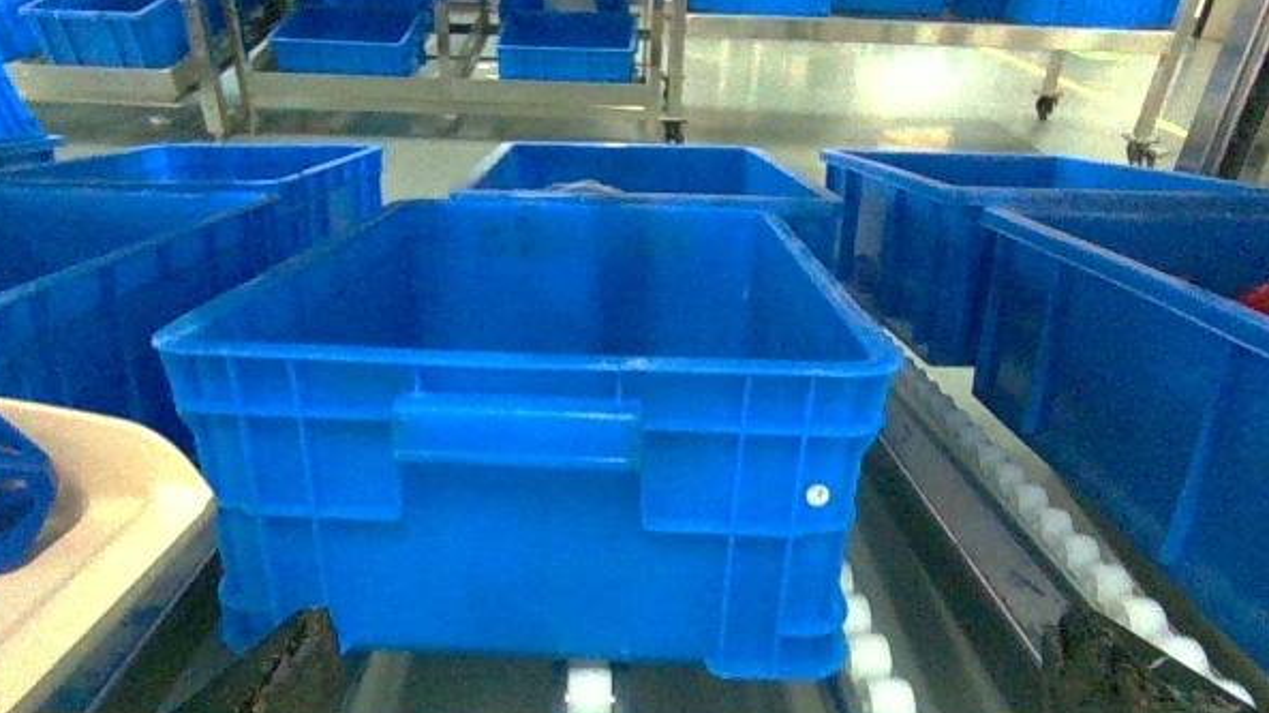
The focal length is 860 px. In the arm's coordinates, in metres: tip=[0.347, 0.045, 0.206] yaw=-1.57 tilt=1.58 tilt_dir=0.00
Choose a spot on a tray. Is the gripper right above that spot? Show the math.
Tray: at (112, 497)
Spot straight below the gripper: below the picture
Gap right in the picture ≈ -0.191 m
Gap up in the picture ≈ 0.187 m
Picture right, in the arm's axes = (cos(yaw), sin(yaw)) = (cos(-1.57), sin(-1.57)) = (0.001, -1.000)
Picture up, in the arm's axes = (-sin(yaw), cos(yaw)) = (1.000, 0.001)
Move = gap right × picture right + gap up × picture up = -0.191 × (0.001, -1.000) + 0.187 × (1.000, 0.001) = (0.187, 0.191) m
New position = tip + move = (0.347, 0.045) + (0.187, 0.191) = (0.534, 0.236) m
Distance to move = √(0.187² + 0.191²) = 0.267 m
Lined up (within 0.02 m)? 0.267 ≥ 0.02, so no
